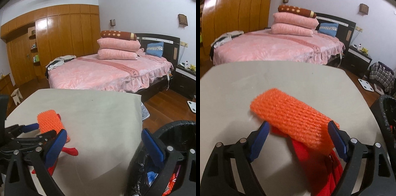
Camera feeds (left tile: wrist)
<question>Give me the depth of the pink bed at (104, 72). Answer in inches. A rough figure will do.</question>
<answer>31 inches</answer>
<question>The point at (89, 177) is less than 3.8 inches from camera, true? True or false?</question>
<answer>false</answer>
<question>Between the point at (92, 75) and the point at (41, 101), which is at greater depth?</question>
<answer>the point at (92, 75)</answer>
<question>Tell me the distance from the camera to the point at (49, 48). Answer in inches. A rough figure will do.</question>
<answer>92 inches</answer>
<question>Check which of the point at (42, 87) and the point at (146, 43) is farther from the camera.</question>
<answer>the point at (42, 87)</answer>
